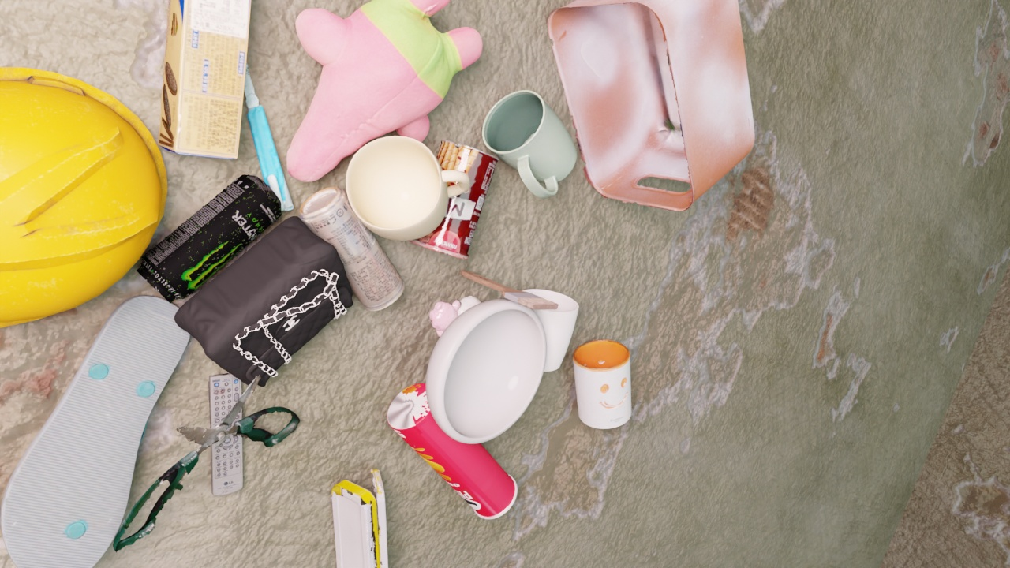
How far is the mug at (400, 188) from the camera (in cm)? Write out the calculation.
Opposite edges: (352, 156), (442, 220)
Real span across the view ≈ 11.4 cm
Span in the image = √((442 - 352)² + (220 - 156)²) = 110 px
Focal length ≈ 720 px
Depth = focal length · real span / span in the image = 720 · 11.4 / 110 = 74.6 cm
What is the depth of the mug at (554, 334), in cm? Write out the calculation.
Opposite edges: (537, 288), (556, 370)
Real span across the view ≈ 11.3 cm
Span in the image = √((556 - 537)² + (370 - 288)²) = 84 px
Depth = focal length · real span / span in the image = 720 · 11.3 / 84 = 96.9 cm
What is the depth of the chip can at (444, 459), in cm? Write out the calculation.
Opposite edges: (397, 394), (507, 511)
Real span across the view ≈ 20.7 cm
Span in the image = √((507 - 397)² + (511 - 394)²) = 161 px
Depth = focal length · real span / span in the image = 720 · 20.7 / 161 = 92.6 cm
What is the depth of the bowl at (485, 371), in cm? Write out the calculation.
Opposite edges: (485, 301), (485, 442)
Real span across the view ≈ 16.8 cm
Span in the image = 442 - 301 = 141 px
Depth = focal length · real span / span in the image = 720 · 16.8 / 141 = 85.8 cm
